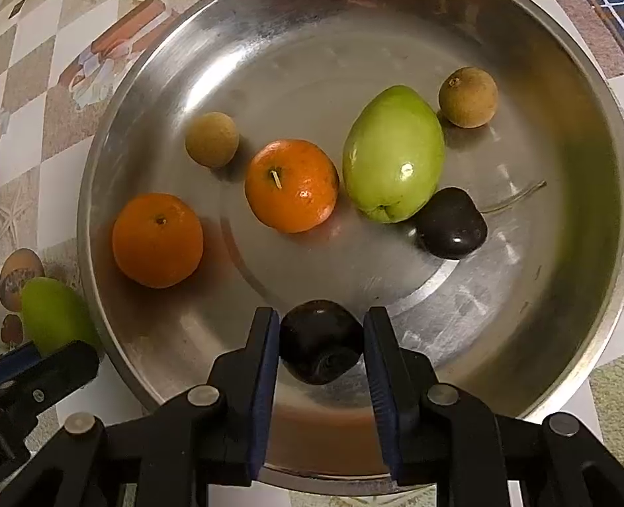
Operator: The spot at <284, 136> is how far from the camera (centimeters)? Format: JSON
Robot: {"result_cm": 18.2}
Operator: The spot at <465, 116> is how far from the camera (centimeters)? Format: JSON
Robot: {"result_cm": 14.9}
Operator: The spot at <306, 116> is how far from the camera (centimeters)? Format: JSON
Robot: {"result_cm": 18.2}
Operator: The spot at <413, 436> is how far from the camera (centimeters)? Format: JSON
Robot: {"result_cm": 7.4}
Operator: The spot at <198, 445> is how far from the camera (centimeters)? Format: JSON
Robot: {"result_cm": 6.9}
